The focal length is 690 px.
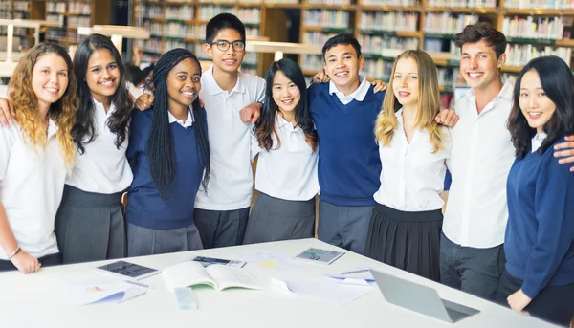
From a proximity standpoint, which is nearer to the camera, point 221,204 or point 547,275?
point 547,275

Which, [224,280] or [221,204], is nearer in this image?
[224,280]

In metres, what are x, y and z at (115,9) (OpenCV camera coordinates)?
(-3.43, -3.09, 13.80)

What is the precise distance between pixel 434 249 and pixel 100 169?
1434 mm

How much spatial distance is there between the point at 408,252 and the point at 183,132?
1095mm

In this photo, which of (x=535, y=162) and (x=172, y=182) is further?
(x=172, y=182)

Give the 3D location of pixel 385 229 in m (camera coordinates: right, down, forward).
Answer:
(0.42, 0.28, 2.95)

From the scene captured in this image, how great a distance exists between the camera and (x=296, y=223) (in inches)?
126

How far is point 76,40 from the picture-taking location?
1409cm

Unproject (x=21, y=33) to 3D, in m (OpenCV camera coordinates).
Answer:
(-5.53, -2.71, 14.41)

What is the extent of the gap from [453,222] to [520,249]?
0.43 meters

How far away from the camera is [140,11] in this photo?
1283 cm

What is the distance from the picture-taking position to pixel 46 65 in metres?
2.59

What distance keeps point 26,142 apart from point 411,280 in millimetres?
1486

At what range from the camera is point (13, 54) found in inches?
296

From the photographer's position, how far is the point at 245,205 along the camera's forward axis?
129 inches

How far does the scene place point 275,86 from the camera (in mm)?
3162

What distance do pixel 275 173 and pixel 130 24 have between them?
10.7 metres

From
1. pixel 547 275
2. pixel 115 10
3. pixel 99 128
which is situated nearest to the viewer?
pixel 547 275

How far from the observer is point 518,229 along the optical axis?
2.35 metres

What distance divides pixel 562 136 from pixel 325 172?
1.16m

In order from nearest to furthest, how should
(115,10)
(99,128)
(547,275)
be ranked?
(547,275)
(99,128)
(115,10)

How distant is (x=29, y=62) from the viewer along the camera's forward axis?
103 inches
